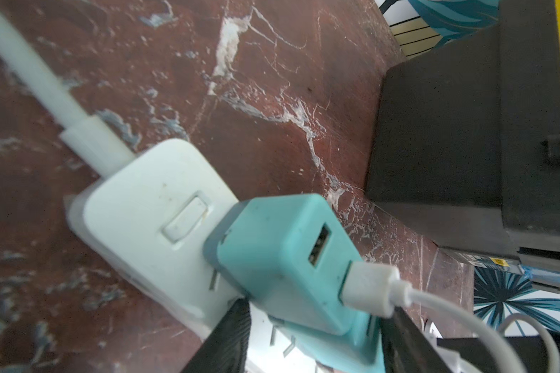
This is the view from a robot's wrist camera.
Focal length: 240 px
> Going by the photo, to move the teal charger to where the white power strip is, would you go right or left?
Left
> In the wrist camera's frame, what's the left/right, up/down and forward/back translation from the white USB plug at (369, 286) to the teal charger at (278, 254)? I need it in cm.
Left by 2.6 centimetres; up by 1.1 centimetres; back by 0.8 centimetres
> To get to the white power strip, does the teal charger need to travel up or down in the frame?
Up
